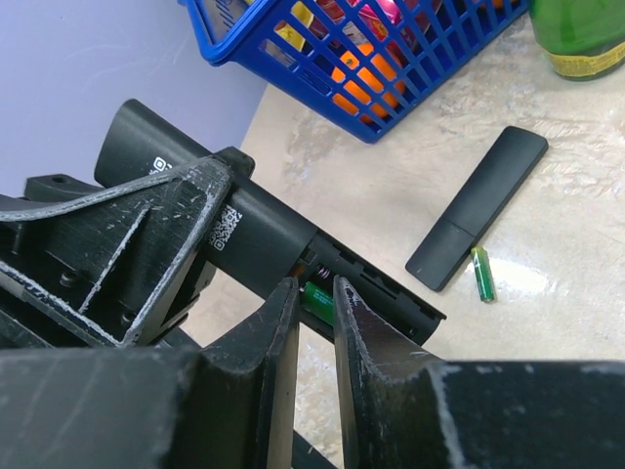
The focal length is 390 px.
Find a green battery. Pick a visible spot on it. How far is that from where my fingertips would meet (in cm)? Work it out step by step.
Where the fingertips would meet: at (316, 286), depth ≈ 14.9 cm
Green battery: at (479, 253), depth ≈ 30.7 cm
Forward = object depth - fingertip depth = 30.7 - 14.9 = 15.8 cm
Right of the fingertips ≈ 12.9 cm
Down from the fingertips ≈ -0.7 cm
Total distance = √(forward² + right² + down²) = √(15.8² + 12.9² + (-0.7)²) = 20.4 cm
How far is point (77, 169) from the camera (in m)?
0.462
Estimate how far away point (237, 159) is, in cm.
15.3
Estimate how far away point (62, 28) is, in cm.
41.7
